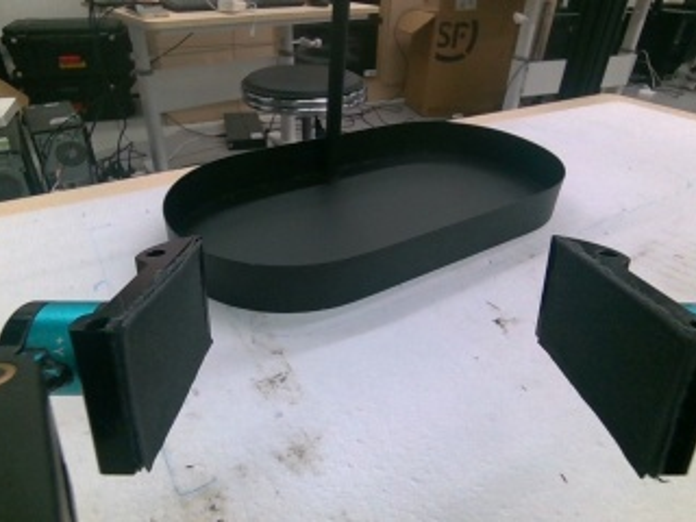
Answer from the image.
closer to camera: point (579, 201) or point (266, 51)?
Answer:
Point (579, 201)
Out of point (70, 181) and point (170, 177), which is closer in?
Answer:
Point (170, 177)
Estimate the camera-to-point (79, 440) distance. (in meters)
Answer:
0.18m
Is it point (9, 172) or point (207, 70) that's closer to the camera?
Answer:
Point (9, 172)
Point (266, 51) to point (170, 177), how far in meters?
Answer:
1.84m
